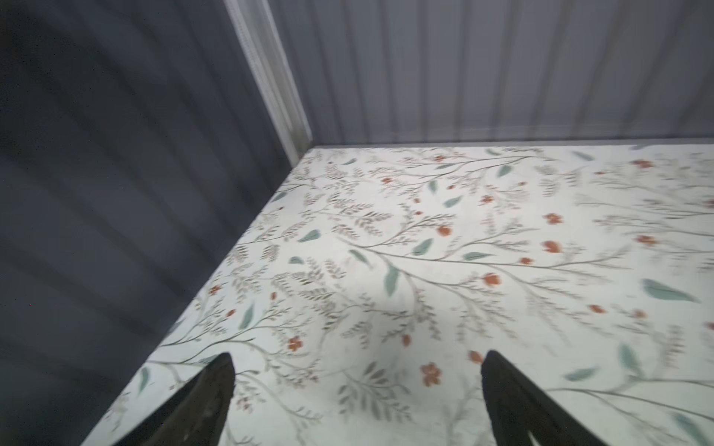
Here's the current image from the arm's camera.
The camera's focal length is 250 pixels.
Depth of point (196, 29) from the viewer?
34.3 centimeters
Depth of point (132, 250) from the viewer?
29.4 centimeters
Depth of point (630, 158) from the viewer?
31.7 centimeters
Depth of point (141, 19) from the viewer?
28.4 centimeters
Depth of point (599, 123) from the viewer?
37.0 centimeters
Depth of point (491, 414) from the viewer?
8.7 centimeters
